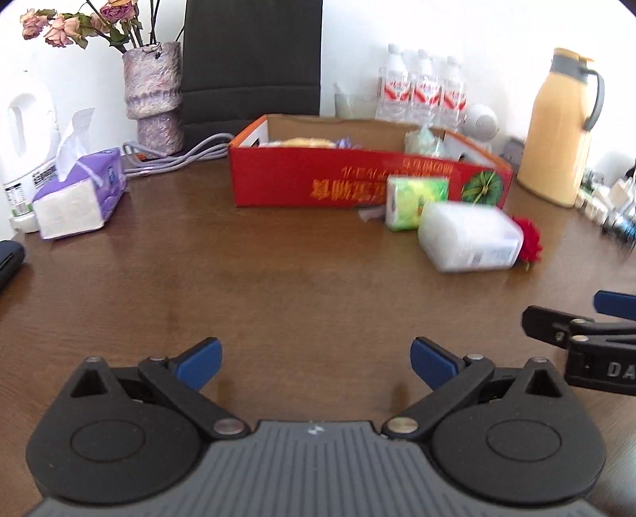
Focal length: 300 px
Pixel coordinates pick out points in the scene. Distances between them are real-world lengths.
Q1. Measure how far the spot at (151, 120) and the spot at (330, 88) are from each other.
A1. That's roughly 366 mm.

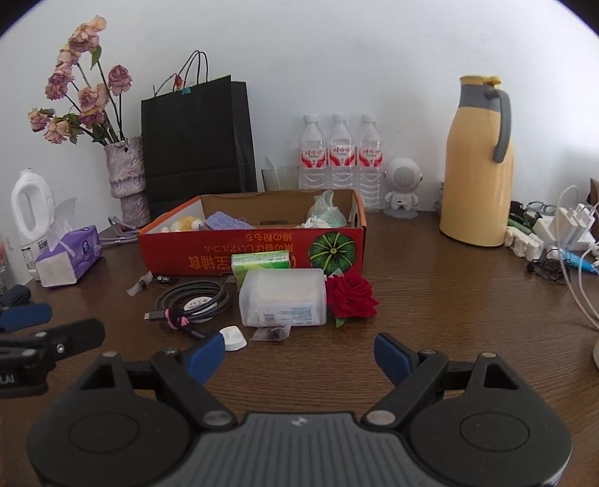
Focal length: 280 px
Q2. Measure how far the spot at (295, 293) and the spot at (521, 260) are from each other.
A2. That's roughly 411 mm.

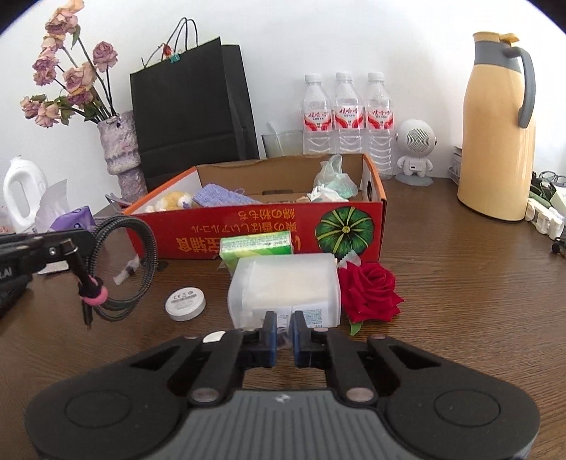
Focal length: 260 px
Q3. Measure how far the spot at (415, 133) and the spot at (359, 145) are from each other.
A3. That's roughly 118 mm.

